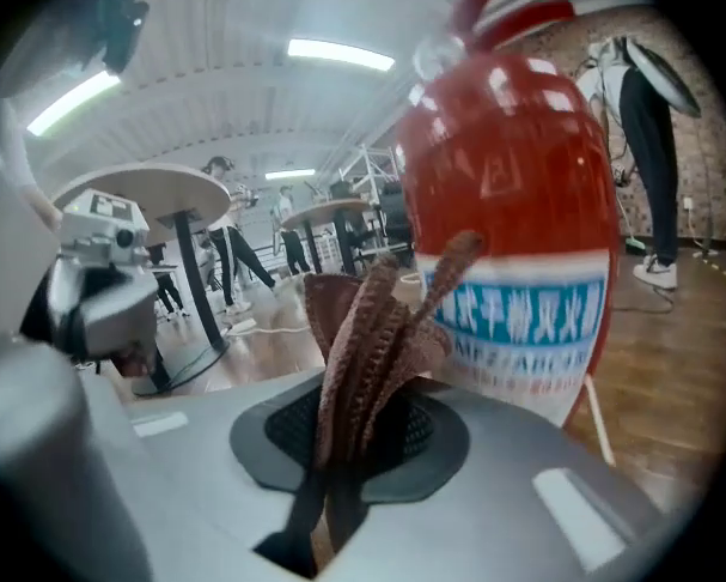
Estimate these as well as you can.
From the lens, the spot at pixel (313, 146) is about 9.6ft away.
The spot at pixel (232, 153) sits 7.7ft from the camera.
From the spot at pixel (310, 341) to the spot at pixel (298, 362) it is 0.4ft.
Measured in 3D, the distance from the spot at pixel (346, 186) to the spot at pixel (374, 180) is 2.7ft.
Between the spot at pixel (310, 341) and the spot at pixel (374, 180), the one that lies farther from the camera is the spot at pixel (374, 180).
Of the two, the spot at pixel (310, 127) and the spot at pixel (346, 186), the one nearest the camera is the spot at pixel (346, 186).
The spot at pixel (232, 153) and the spot at pixel (313, 146) sit about 5.2ft from each other.
